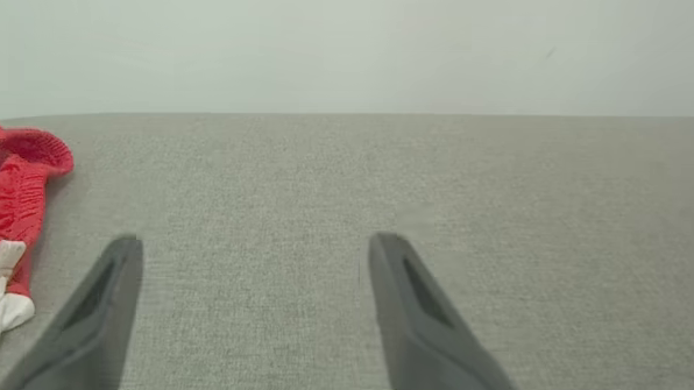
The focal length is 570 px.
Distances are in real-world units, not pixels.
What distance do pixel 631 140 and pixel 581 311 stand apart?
0.228 metres

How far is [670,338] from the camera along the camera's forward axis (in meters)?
0.266

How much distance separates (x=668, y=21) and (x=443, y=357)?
702 mm

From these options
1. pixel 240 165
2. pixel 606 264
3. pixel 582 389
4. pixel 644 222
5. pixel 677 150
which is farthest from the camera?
pixel 677 150

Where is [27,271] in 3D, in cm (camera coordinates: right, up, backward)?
(-16.3, -3.9, -26.5)

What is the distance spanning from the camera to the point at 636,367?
0.822 feet

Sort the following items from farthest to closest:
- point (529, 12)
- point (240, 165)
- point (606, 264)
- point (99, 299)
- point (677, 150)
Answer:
point (529, 12)
point (677, 150)
point (240, 165)
point (606, 264)
point (99, 299)

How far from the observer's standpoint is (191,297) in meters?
0.262

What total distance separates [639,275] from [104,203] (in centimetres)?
29.6

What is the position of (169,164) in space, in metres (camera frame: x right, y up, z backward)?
(-0.123, 0.021, -0.380)

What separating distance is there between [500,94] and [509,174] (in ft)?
1.062

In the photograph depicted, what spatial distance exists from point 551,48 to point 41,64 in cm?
56.6

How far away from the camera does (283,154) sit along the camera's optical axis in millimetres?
401

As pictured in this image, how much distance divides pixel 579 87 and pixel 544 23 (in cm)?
8.9

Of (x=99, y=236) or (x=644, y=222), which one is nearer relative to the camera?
(x=99, y=236)

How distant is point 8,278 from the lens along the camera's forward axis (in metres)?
0.243

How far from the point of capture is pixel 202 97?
2.106 feet

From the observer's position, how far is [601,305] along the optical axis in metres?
0.280

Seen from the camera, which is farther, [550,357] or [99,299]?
[550,357]

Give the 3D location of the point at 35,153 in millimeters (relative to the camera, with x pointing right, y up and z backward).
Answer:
(-211, 30, -358)

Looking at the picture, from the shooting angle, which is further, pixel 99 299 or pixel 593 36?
pixel 593 36

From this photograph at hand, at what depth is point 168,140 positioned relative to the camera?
0.419 metres

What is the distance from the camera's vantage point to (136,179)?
35.7 centimetres
